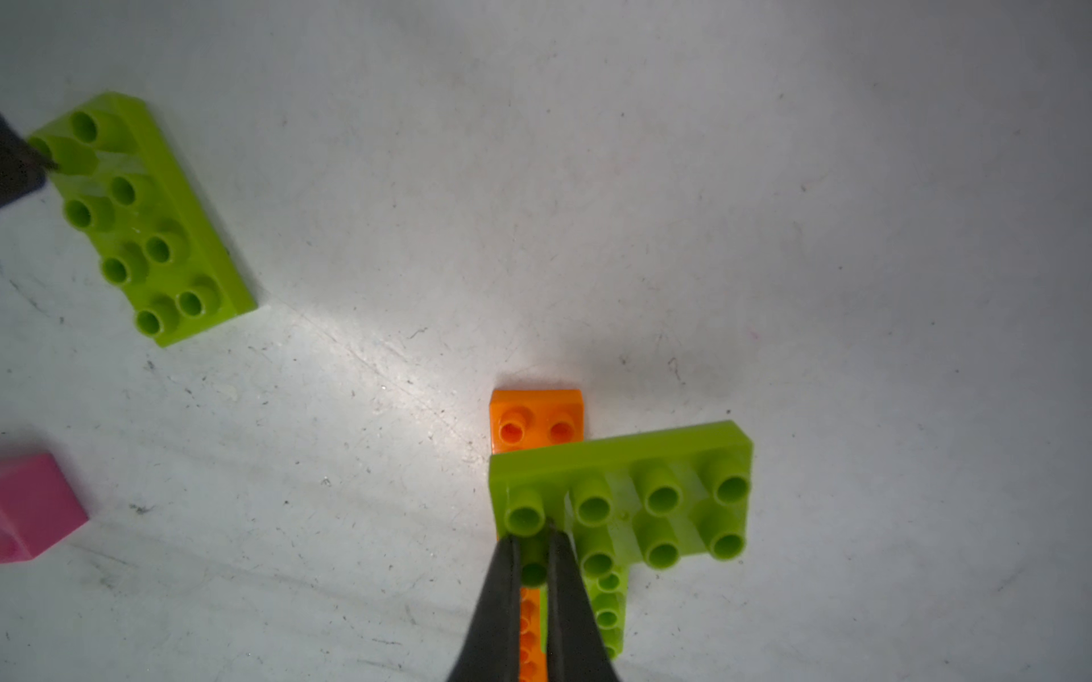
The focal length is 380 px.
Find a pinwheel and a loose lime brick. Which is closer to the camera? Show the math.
Pinwheel: at (620, 472), depth ≈ 9.2 cm
Loose lime brick: at (148, 218), depth ≈ 11.4 cm
Comparison: 9.2 < 11.4
Closer to the camera: pinwheel
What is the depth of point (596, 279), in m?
0.12
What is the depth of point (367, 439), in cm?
14.3
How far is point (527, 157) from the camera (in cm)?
11.5
